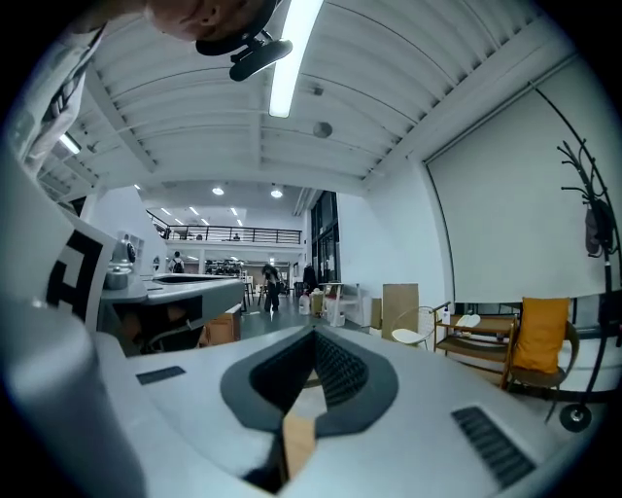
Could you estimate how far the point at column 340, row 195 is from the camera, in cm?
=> 372.7 cm.
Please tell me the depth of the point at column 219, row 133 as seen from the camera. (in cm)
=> 140.9 cm.
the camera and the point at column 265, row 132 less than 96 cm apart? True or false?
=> False.
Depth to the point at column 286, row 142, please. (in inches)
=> 68.3 in.
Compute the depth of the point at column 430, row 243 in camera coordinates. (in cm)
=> 143.8 cm.
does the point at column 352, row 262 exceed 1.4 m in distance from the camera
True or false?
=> True.
